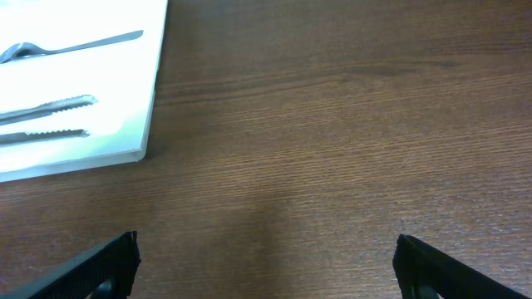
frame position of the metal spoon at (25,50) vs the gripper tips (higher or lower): higher
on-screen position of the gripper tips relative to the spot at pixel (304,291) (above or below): above
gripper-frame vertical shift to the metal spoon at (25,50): up by 43 millimetres
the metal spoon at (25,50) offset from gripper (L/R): left by 314 millimetres
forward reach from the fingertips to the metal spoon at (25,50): 298 millimetres
